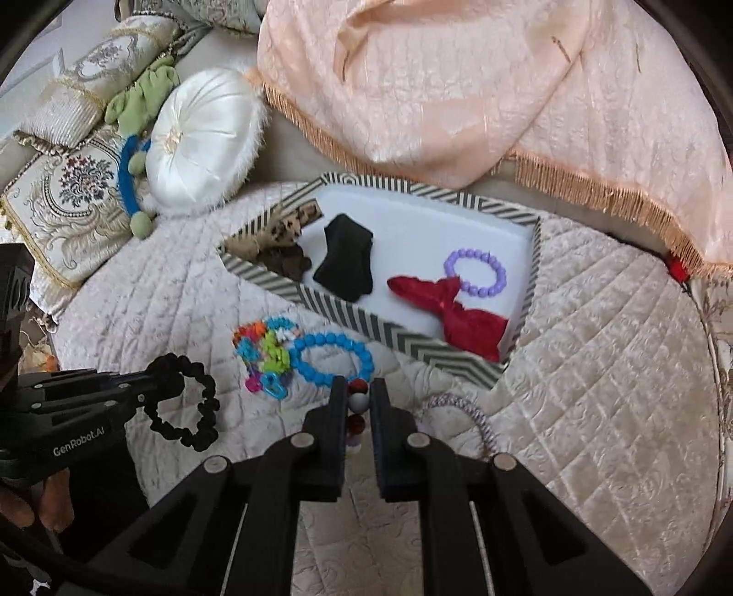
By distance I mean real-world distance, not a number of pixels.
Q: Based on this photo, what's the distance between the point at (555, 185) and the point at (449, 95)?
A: 201mm
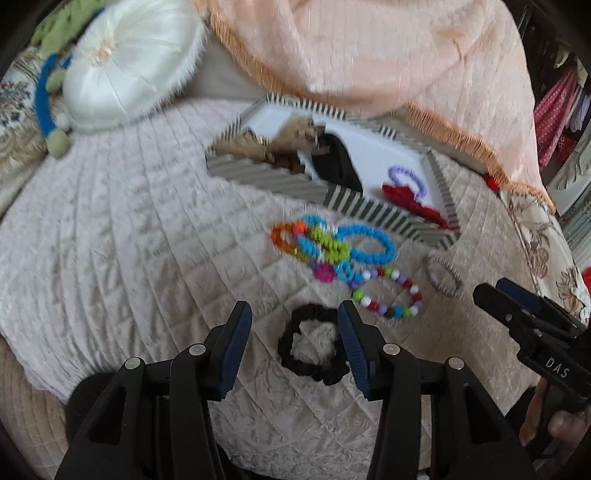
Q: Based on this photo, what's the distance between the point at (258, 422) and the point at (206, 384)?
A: 116mm
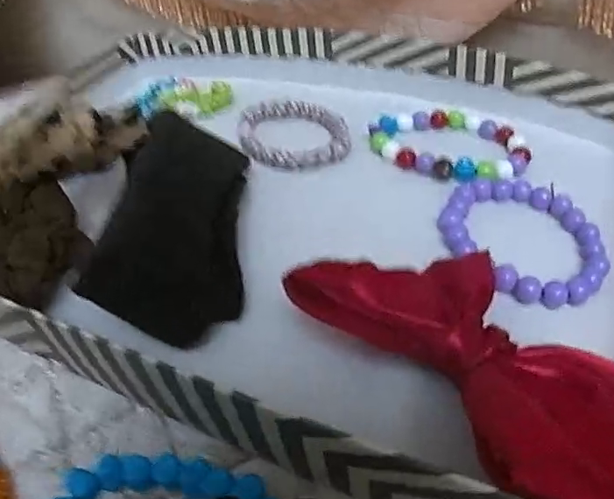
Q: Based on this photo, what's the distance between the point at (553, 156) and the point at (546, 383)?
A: 151mm
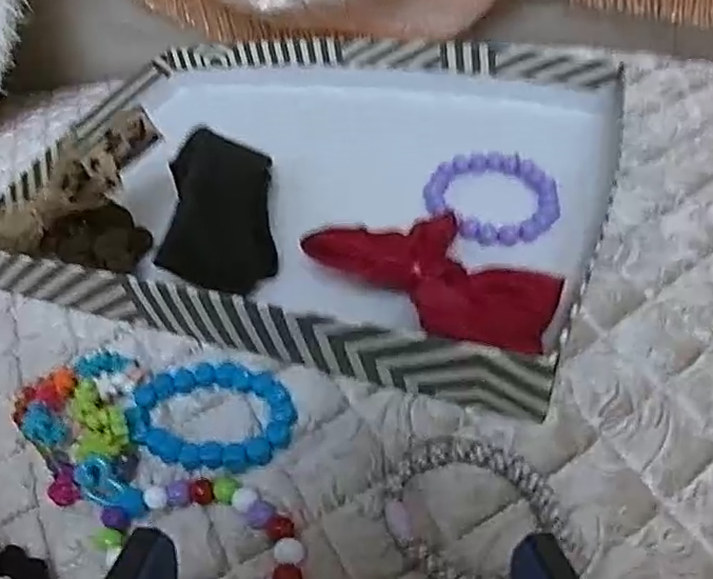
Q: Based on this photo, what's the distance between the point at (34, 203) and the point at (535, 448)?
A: 275mm
